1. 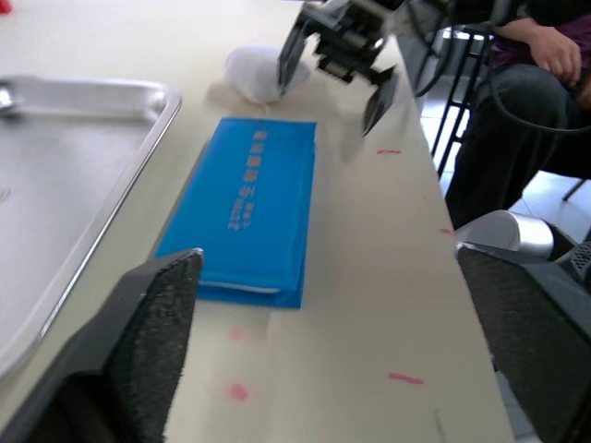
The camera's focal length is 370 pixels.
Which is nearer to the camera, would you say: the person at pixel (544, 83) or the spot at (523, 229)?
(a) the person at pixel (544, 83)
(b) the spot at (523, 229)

b

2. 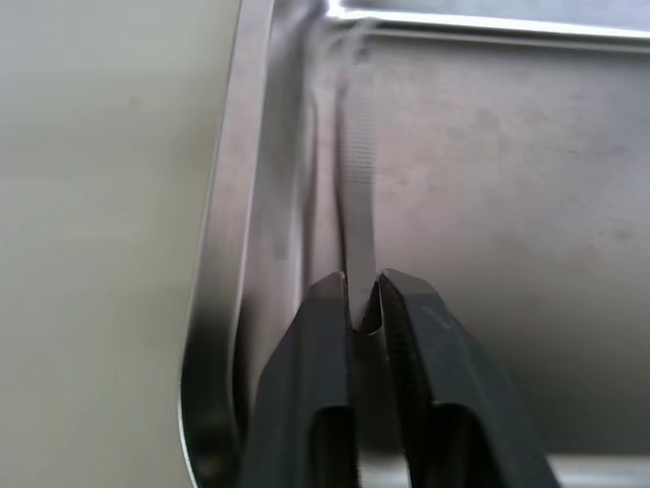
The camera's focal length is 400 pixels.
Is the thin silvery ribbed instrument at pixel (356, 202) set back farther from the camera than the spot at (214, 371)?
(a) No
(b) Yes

b

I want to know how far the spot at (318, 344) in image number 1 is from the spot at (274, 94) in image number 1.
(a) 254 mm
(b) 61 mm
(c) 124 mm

a

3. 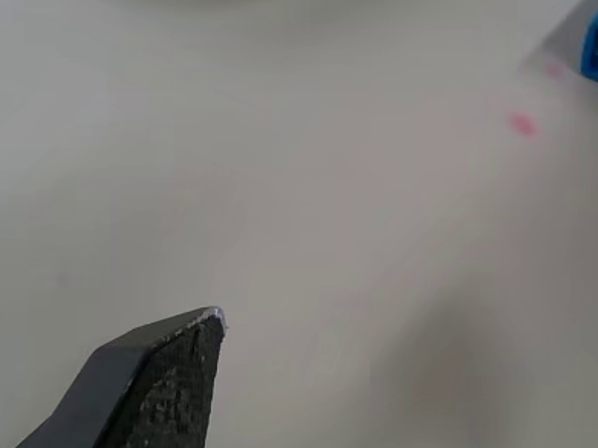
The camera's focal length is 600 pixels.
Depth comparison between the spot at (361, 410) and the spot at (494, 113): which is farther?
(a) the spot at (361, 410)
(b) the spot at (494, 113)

b

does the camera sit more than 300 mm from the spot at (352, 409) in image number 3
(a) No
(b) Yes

a

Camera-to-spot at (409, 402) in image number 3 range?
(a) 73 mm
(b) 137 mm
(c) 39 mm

b

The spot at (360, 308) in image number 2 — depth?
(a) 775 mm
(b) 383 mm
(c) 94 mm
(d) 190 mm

c

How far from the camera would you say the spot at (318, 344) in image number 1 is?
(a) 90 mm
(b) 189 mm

b

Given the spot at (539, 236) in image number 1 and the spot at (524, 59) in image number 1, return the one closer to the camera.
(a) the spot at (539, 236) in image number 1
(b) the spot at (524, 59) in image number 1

a

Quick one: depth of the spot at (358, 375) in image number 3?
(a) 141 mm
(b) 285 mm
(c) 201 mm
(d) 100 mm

a

